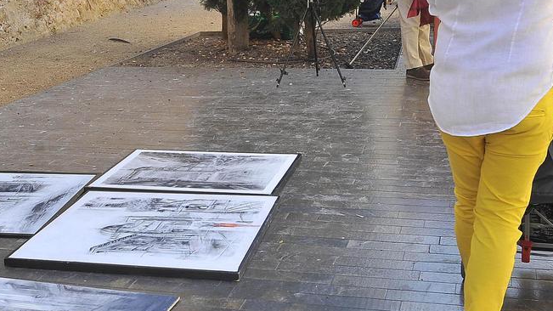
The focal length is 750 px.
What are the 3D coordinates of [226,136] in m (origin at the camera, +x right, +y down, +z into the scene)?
(-0.36, -0.14, 5.39)

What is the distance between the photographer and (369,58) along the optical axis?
8322 millimetres

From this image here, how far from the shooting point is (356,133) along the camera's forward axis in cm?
533

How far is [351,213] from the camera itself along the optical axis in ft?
12.8

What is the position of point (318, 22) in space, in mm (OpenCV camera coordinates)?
(413, -1318, 7375)

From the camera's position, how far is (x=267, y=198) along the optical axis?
13.3 feet

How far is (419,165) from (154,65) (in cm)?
456

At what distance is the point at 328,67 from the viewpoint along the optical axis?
7821 millimetres

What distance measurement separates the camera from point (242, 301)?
10.2ft

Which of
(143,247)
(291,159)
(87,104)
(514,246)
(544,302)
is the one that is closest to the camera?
(514,246)

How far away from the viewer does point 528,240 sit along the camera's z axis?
2998mm

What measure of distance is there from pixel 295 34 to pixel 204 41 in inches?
85.1

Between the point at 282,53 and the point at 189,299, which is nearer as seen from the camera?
the point at 189,299

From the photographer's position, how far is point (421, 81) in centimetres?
689

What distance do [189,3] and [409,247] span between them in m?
11.3

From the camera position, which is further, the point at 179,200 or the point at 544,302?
the point at 179,200

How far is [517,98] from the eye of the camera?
86.3 inches

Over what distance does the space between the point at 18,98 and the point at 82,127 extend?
5.10ft

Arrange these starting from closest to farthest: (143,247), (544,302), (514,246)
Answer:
(514,246), (544,302), (143,247)

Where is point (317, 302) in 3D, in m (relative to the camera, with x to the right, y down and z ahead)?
(0.16, 0.59, 3.05)

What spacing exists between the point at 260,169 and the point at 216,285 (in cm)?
138

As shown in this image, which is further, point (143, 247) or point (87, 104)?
point (87, 104)

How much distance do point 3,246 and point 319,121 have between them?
266cm
